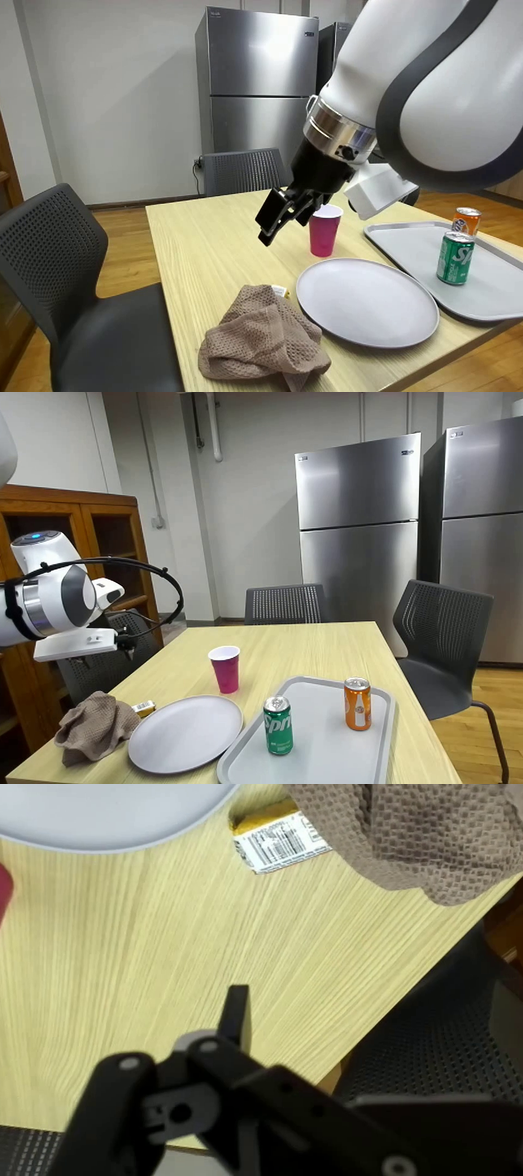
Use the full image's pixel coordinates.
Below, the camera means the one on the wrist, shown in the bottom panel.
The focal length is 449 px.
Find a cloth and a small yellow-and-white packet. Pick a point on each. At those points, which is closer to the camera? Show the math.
Cloth: pixel (437, 813), depth ≈ 22.4 cm
Small yellow-and-white packet: pixel (283, 841), depth ≈ 29.4 cm
Comparison: 22.4 < 29.4
Closer: cloth
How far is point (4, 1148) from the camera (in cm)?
94.1
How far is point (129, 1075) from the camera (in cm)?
10.0
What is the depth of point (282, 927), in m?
0.39
